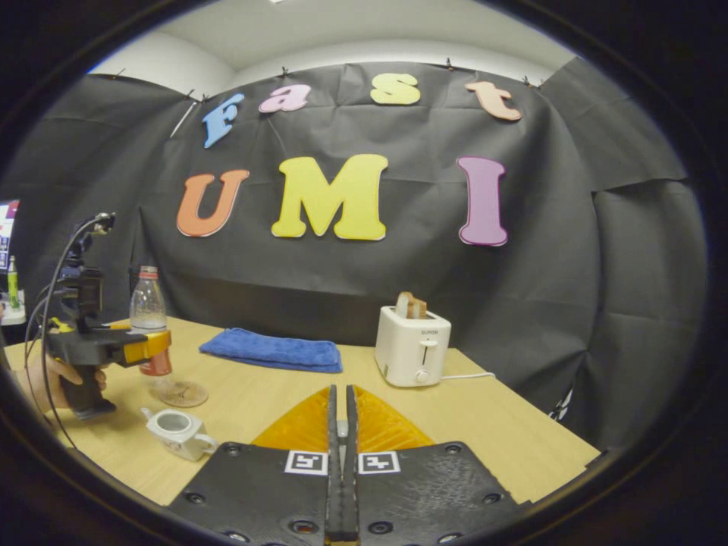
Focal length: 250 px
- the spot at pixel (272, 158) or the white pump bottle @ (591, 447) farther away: no white pump bottle visible
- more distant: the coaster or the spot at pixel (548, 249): spot at pixel (548, 249)
